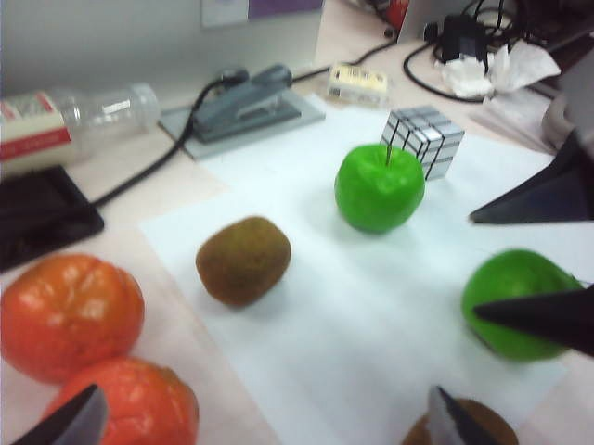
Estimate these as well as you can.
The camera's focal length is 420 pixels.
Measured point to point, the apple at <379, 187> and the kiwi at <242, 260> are 5.1 inches apart.
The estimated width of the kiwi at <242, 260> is 2.7 inches.
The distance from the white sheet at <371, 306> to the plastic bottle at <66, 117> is 11.9 inches.
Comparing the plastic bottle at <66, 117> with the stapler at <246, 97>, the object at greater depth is the stapler.
